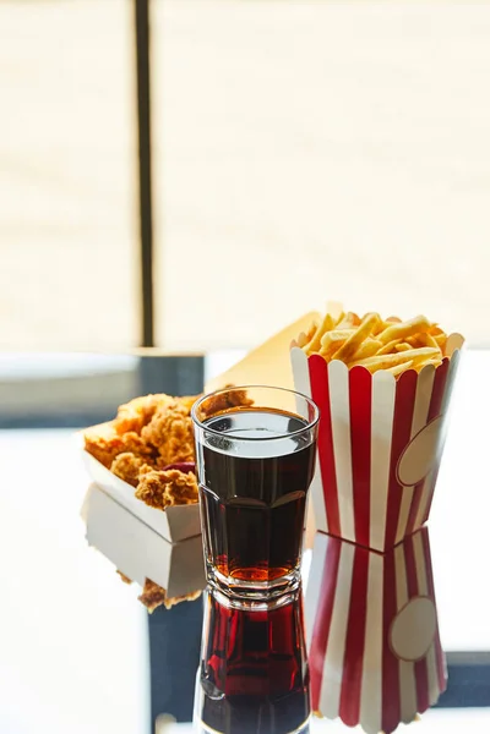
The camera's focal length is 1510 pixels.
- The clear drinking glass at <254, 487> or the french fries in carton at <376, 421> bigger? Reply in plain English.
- Judging true size, the larger of the clear drinking glass at <254, 487> and the french fries in carton at <376, 421> is the french fries in carton.
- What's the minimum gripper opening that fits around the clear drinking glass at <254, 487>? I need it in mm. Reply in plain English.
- The real width of the clear drinking glass at <254, 487> is roughly 68 millimeters.
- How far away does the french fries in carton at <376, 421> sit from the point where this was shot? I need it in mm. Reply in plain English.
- The image puts the french fries in carton at <376, 421> at a depth of 1003 millimeters.
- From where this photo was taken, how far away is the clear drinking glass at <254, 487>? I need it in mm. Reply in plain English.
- Seen from the camera, the clear drinking glass at <254, 487> lies at a depth of 943 millimeters.
